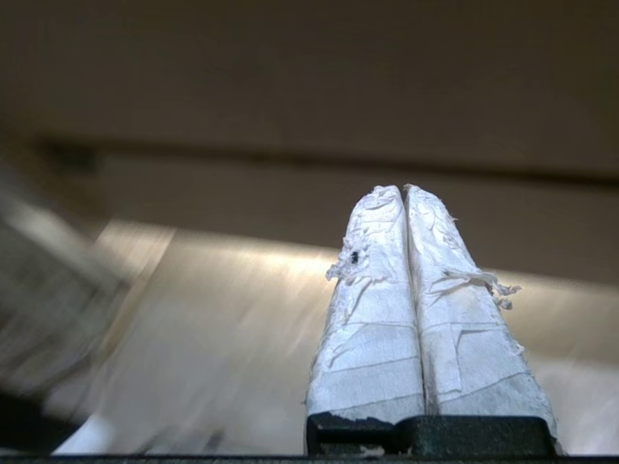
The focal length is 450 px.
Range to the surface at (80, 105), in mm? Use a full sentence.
In this image, the depth of the surface at (80, 105) is roughly 710mm.
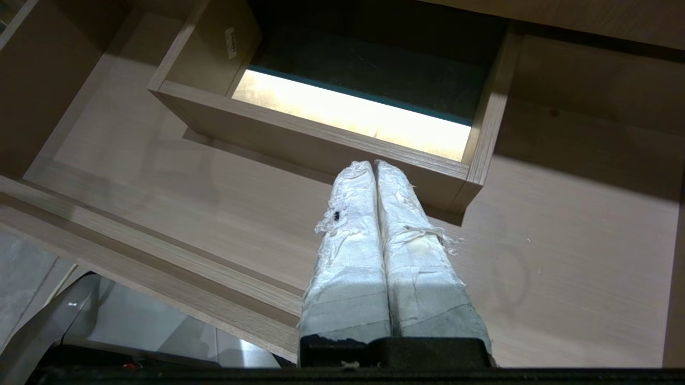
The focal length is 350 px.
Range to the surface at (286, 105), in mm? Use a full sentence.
In this image, the depth of the surface at (286, 105) is roughly 565mm.
